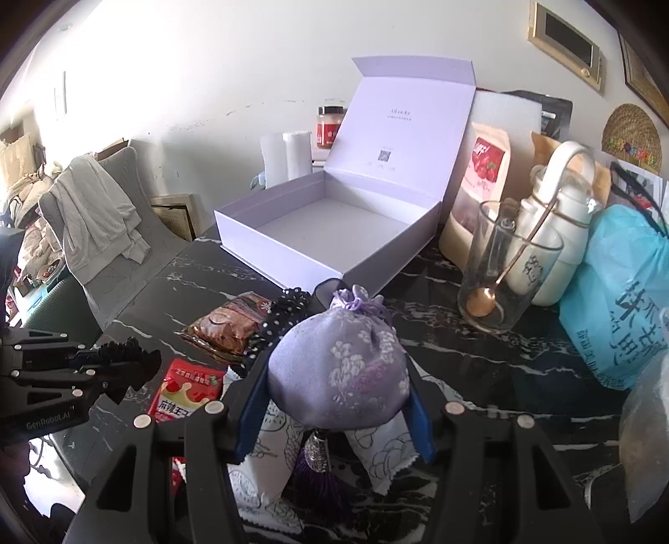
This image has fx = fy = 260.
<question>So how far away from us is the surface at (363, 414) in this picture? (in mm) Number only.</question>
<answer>83</answer>
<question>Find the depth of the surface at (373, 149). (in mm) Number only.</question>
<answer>381</answer>
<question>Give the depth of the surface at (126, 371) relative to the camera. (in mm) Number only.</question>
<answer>138</answer>
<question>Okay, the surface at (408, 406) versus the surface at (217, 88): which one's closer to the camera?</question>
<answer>surface at (408, 406)</answer>
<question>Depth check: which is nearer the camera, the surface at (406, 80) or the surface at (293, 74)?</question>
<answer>surface at (406, 80)</answer>
